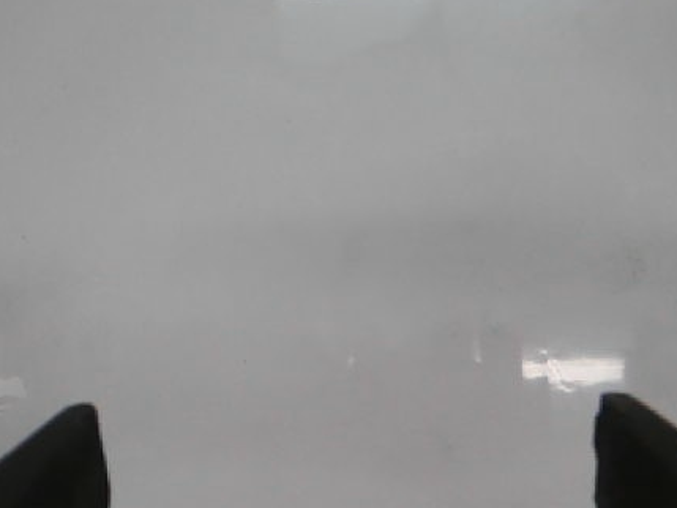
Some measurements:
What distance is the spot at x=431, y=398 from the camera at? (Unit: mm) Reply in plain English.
About 320 mm from the camera.
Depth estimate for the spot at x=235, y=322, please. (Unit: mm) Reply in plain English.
333 mm.
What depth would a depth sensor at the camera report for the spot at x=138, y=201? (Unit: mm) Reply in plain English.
The depth is 342 mm.
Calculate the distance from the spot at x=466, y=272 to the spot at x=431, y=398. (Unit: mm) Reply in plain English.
Around 54 mm, point to point.
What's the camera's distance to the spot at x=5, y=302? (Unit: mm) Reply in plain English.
Roughly 348 mm.
